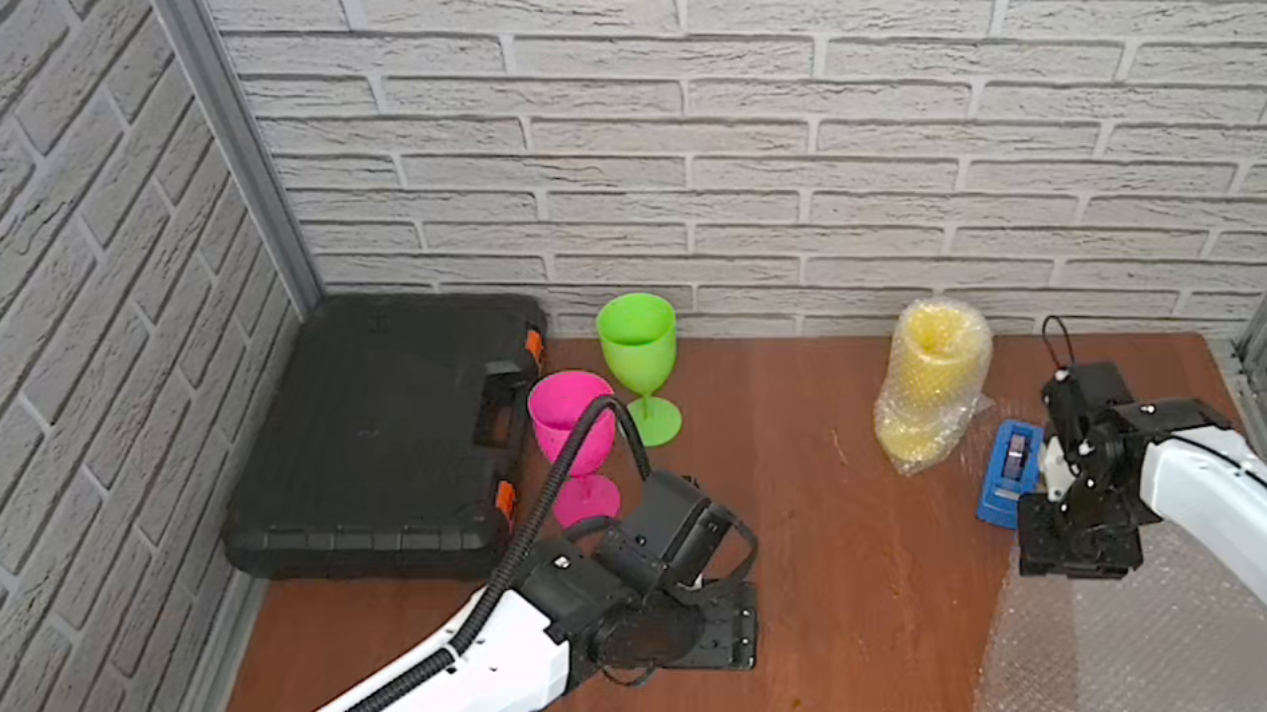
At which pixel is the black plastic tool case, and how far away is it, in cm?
(390, 438), 103.9 cm
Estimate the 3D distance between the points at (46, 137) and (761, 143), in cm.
64.5
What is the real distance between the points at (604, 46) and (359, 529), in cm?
53.7
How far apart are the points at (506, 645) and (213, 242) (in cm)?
71.2
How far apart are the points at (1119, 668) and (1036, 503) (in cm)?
21.7
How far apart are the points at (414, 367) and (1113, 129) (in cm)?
82.0
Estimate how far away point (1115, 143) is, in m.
1.054
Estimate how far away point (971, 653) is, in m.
0.966
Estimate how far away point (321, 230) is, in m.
1.136
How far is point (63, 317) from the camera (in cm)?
77.2
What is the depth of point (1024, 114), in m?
1.024
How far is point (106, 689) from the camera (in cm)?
84.0
